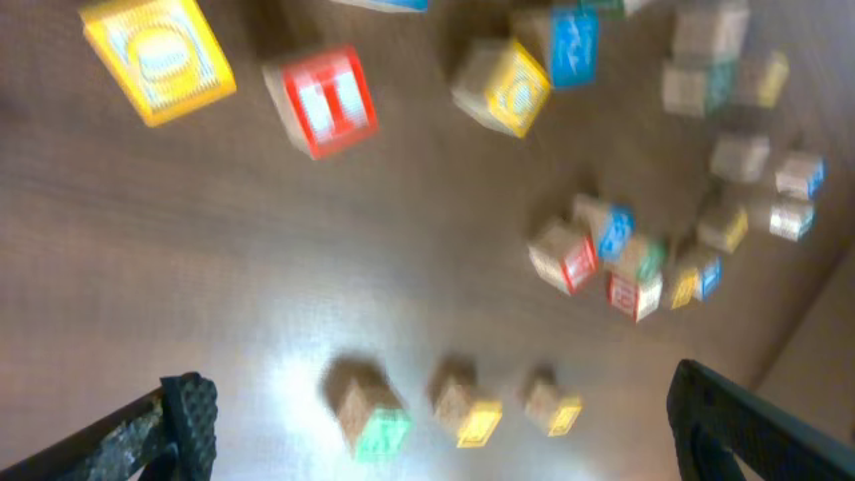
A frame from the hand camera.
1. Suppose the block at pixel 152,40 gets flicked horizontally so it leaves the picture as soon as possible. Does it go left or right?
Left.
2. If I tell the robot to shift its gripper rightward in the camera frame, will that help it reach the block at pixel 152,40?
No.
